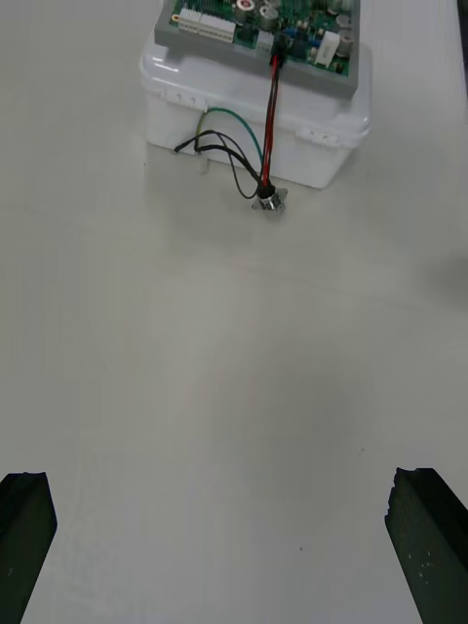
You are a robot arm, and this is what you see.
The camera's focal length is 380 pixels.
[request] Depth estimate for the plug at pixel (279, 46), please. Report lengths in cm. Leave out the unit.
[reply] 35
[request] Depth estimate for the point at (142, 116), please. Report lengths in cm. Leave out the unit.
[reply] 49
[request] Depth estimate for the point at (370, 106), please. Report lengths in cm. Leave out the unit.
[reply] 41
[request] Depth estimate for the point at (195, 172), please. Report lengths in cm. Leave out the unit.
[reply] 48
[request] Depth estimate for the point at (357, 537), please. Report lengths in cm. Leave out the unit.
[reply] 35
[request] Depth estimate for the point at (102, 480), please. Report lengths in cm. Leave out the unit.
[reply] 33
